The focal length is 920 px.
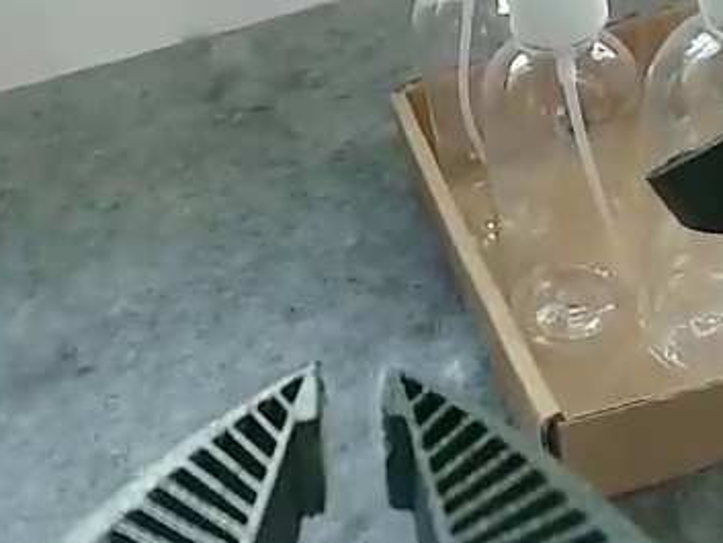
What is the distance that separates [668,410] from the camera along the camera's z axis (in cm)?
21.9

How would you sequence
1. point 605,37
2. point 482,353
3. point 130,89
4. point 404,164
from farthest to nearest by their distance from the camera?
point 130,89 > point 404,164 > point 482,353 > point 605,37

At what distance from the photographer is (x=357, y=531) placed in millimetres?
251

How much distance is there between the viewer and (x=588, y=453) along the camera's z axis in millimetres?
225

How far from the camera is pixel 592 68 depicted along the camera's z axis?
0.225 m

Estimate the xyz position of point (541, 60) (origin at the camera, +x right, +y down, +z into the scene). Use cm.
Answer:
(4.4, -5.1, 22.3)

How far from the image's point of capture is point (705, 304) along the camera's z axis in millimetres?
243

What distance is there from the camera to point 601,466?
0.754 ft

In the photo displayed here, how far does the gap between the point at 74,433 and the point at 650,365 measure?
17.8cm

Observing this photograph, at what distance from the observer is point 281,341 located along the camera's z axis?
306 millimetres

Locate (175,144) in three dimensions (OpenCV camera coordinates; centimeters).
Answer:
(-8.1, -5.5, 40.0)

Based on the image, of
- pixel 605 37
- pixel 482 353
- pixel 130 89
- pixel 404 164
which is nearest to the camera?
pixel 605 37

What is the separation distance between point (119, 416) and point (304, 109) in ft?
0.536

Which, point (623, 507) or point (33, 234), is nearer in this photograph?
point (623, 507)

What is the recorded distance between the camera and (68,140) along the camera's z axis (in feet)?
1.377

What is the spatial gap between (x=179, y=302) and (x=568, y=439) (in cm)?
16.1

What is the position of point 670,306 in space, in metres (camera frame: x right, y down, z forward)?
(0.085, 0.009, 0.252)

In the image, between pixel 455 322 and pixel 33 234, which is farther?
pixel 33 234

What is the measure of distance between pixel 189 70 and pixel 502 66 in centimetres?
24.4

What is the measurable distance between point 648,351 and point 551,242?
5.1 centimetres

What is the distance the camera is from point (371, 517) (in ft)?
0.831

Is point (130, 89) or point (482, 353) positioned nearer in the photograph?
point (482, 353)

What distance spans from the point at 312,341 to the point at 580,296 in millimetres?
88
